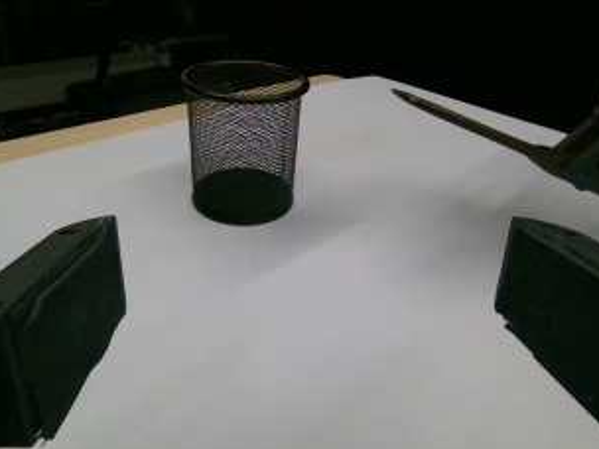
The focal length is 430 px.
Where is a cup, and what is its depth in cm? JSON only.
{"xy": [253, 188], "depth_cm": 30.9}
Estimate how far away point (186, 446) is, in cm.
18.7
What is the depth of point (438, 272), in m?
0.295
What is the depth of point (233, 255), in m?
0.296
